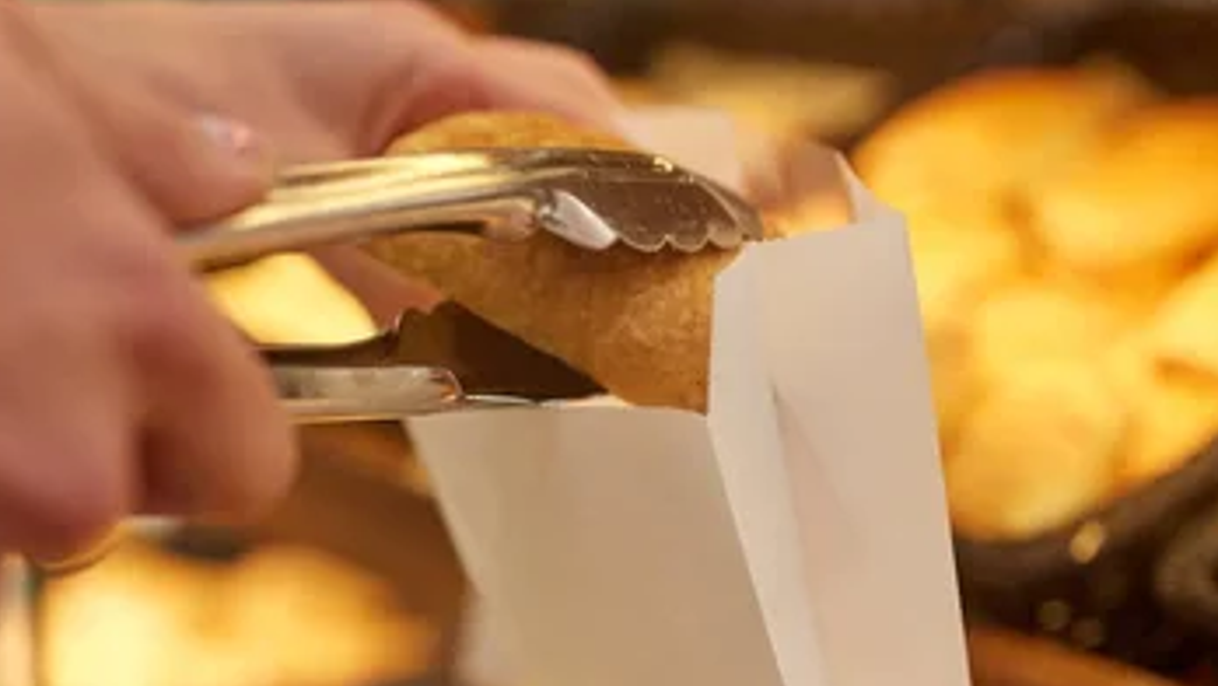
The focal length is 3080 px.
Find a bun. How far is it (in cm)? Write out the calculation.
Pixel: (568, 281)
Edges: (393, 152), (705, 376)
Size in pixels = sqrt((705 - 393)^2 + (376 - 152)^2) = 384 px
Physical size: about 7.6 cm
Distance = focal length * physical size / size in pixels = 3080 * 7.6 / 384 = 61.0 cm
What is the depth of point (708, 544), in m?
0.595
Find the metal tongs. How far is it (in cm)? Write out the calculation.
Pixel: (470, 208)
Edges: (197, 264), (743, 201)
Size in pixels = sqrt((743 - 197)^2 + (264 - 201)^2) = 550 px
Physical size: about 10.4 cm
Distance = focal length * physical size / size in pixels = 3080 * 10.4 / 550 = 58.2 cm
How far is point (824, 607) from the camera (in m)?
0.602
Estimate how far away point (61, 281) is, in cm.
47.7
